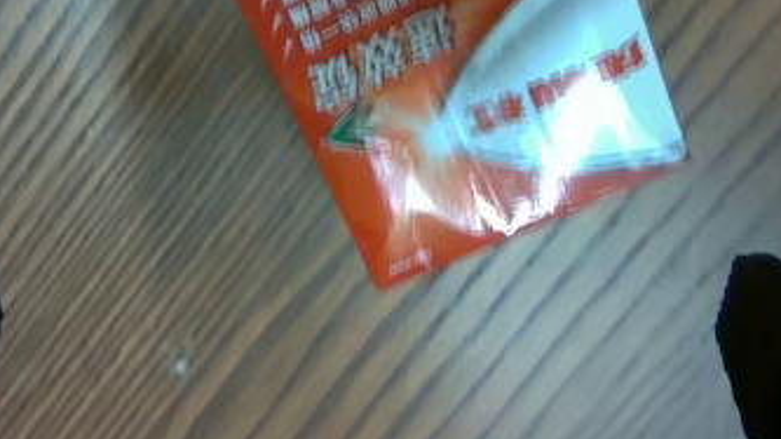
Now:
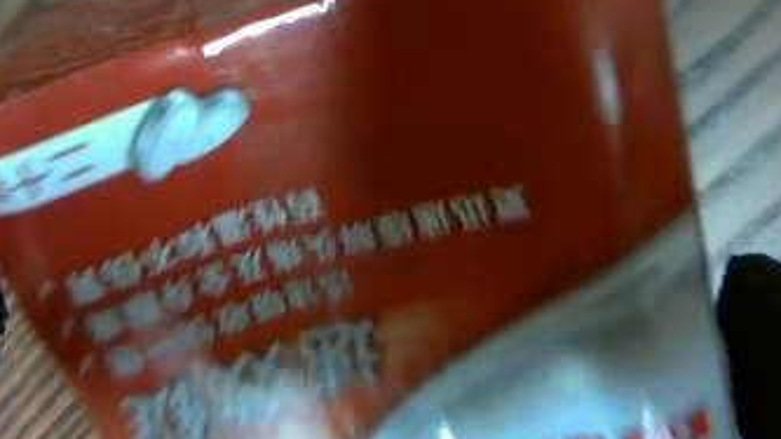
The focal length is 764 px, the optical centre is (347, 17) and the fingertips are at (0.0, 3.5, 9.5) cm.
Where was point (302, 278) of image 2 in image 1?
out of view
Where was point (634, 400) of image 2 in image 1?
[597, 39]
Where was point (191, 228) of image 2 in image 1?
out of view
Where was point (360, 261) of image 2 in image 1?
out of view
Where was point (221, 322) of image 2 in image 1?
[361, 14]
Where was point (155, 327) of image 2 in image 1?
[326, 18]
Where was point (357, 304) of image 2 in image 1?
out of view
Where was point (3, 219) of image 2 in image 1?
out of view
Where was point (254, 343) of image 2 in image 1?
[380, 28]
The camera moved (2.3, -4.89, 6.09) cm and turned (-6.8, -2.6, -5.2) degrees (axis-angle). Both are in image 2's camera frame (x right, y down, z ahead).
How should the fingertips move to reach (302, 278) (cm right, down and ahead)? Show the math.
Same point in image 1: out of view, so can't triangulate
Depth by eye: about 7.7 cm
Right of the camera = (x - centre x) * depth / focal length = (302 - 347) * 7.7 / 764 = -0.5 cm
Down from the camera = (y - centre y) * depth / focal length = (278 - 17) * 7.7 / 764 = 2.6 cm
From the fingertips = (right, down, depth) - fingertips = (-0.5, 2.6, 7.7) - (0.0, 3.5, 9.5) = (-0.5, -0.9, -1.8) cm
Would closing now pinch that exact spot? maybe
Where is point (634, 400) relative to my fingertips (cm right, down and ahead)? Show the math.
Same point in image 1: (597, 39)
Lens distortion: small
Corrected for the turn = (597, 39) rotated by (6.8, 2.6, 5.2) degrees = (638, -27)
Disparity in y = -27 - 400 = -427 px
Pixels from centre = -27 - 17 = -44 px
Depth = (focal length * move down - pixels from centre * move ahead) / disparity = (764 * (-4.89) - (-44) * 6.09) / (-427) = (-3735.96 - (-267.96)) / (-427) = -3468 / (-427) = 8.1 cm
Right of the camera = (x - centre x) * depth / focal length = (634 - 347) * 8.1 / 764 = 3.0 cm
Down from the camera = (y - centre y) * depth / focal length = (400 - 17) * 8.1 / 764 = 4.1 cm
From the fingertips = (right, down, depth) - fingertips = (3.0, 4.1, 8.1) - (0.0, 3.5, 9.5) = (3.0, 0.6, -1.4) cm
Would closing now pinch that exact spot? maybe
